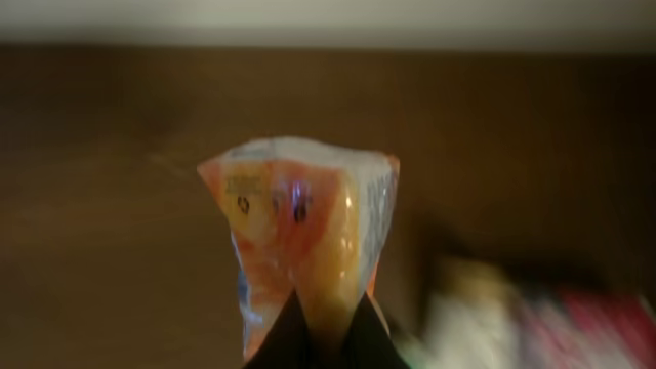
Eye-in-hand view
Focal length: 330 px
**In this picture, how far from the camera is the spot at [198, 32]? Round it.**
10 inches.

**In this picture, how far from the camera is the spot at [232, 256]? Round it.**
9 inches.

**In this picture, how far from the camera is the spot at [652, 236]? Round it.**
14 inches.

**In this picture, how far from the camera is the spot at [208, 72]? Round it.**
10 inches.

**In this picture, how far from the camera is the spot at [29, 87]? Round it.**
9 inches.

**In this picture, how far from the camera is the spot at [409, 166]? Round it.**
11 inches.

